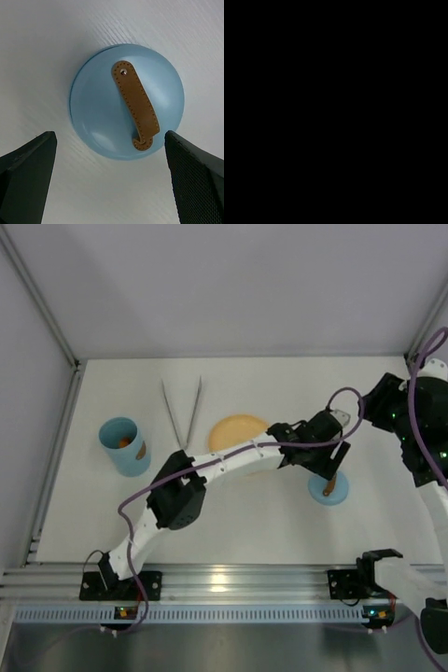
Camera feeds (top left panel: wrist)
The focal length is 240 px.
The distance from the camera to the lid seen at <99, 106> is 200 millimetres.
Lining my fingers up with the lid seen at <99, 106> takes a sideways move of 8 millimetres to the left.
